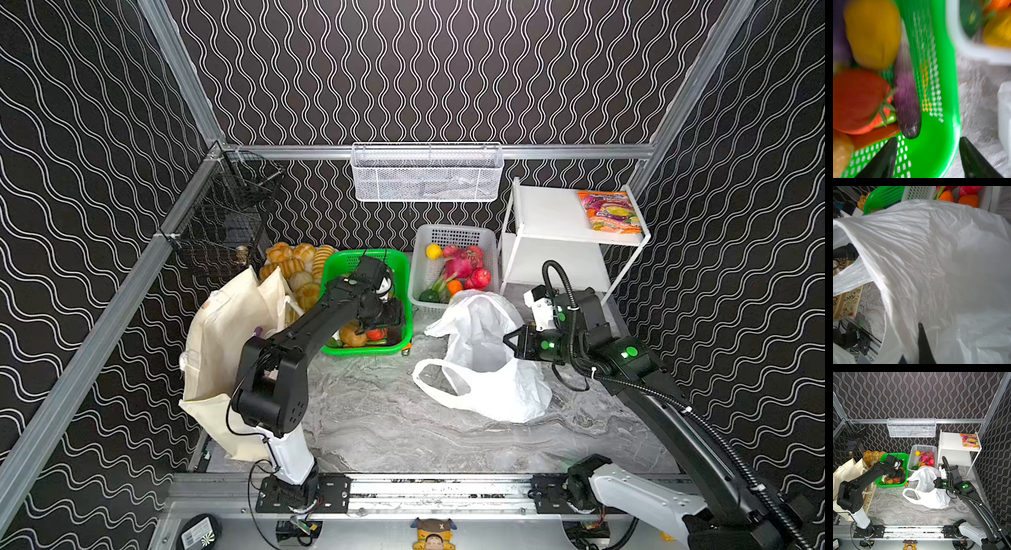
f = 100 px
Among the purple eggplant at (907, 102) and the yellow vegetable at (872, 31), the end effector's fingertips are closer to the purple eggplant.
